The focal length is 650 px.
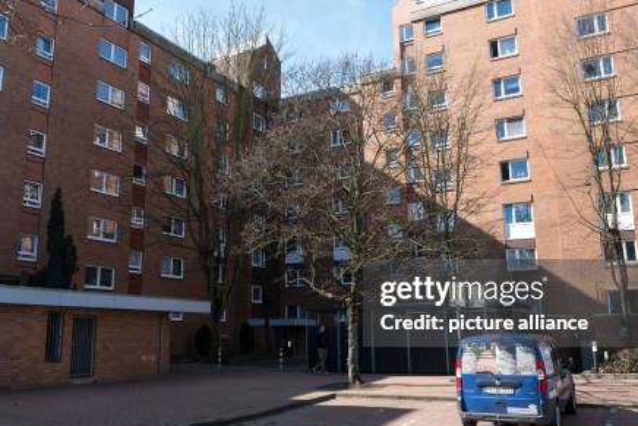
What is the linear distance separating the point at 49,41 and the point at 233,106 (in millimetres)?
10117

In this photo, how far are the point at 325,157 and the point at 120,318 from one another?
891cm

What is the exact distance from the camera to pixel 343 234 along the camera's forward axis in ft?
64.9

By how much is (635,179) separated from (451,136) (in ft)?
32.0

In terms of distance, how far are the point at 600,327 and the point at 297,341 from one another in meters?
22.2

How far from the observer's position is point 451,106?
3267 cm

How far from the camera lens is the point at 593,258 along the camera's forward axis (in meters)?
31.6

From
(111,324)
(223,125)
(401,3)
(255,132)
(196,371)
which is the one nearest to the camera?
(111,324)

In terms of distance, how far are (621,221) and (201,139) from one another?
21.0 metres

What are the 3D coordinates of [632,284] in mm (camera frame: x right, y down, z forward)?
(13166, 3008, 28077)

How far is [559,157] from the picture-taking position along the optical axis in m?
33.8

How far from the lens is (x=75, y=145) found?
102 feet

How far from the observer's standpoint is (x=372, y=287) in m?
24.6

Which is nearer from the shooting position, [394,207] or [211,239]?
[394,207]

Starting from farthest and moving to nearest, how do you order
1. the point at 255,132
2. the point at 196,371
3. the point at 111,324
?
the point at 255,132 > the point at 196,371 > the point at 111,324

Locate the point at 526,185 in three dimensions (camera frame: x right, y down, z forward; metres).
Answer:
(10.78, -1.46, 34.46)

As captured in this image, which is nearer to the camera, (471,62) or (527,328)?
(527,328)

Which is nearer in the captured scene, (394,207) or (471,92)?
(394,207)

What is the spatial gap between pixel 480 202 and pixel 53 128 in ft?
71.0

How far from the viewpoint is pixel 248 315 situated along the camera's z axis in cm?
4191

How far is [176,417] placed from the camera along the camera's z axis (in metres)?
13.0

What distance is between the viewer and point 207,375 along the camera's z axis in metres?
24.1

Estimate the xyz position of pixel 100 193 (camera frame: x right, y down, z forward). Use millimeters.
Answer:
(-11108, -964, 32284)
